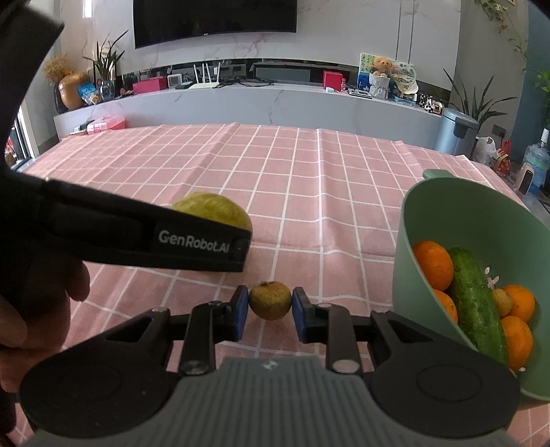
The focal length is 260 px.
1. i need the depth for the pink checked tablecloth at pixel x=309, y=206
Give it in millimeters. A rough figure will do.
About 278 mm
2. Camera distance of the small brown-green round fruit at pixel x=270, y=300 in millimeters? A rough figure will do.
About 138 mm
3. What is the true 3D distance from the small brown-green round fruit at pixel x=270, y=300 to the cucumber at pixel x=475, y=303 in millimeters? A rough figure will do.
About 141 mm
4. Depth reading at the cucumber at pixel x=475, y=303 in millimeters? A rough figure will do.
About 130 mm
